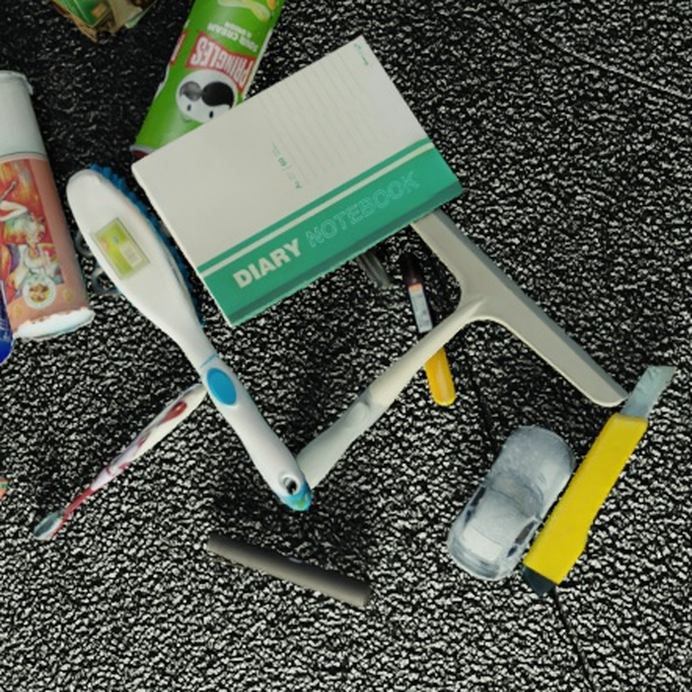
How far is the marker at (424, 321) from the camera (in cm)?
110.4
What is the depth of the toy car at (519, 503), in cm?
105.9
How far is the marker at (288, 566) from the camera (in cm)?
110.5
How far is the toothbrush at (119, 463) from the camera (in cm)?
115.5
